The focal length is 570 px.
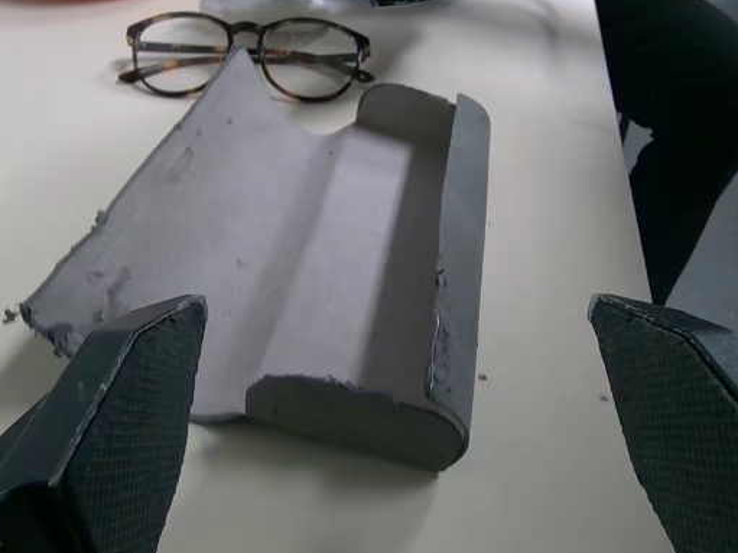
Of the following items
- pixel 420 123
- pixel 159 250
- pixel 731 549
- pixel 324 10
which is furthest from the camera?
pixel 324 10

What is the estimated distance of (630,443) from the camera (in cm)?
9.2

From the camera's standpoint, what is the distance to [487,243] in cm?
22.6

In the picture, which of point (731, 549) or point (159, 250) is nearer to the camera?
point (731, 549)

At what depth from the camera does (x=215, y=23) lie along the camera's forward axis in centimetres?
34.0

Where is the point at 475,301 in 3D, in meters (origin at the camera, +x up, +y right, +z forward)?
(-0.007, 0.032, 0.170)

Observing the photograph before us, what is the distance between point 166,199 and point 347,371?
0.087 m

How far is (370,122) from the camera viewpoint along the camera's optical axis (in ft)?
0.834

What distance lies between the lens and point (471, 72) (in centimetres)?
32.4

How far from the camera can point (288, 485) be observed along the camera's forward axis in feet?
0.497

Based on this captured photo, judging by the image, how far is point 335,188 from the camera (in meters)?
0.233

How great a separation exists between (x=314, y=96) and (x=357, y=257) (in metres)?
0.125

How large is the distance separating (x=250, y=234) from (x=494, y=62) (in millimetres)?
205

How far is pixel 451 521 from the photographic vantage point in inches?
5.86

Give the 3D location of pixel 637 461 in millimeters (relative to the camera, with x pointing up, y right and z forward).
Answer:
(-29, 41, 89)

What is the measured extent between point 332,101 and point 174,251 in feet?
0.462

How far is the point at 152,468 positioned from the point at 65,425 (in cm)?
1.8

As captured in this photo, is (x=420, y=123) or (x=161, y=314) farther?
(x=420, y=123)

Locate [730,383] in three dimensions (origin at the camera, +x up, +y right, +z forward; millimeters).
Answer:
(-12, 42, 67)

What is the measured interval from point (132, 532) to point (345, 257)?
14.5 cm

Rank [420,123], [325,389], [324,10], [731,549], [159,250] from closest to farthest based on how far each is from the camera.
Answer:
1. [731,549]
2. [325,389]
3. [159,250]
4. [420,123]
5. [324,10]

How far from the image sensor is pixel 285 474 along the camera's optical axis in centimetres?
15.4
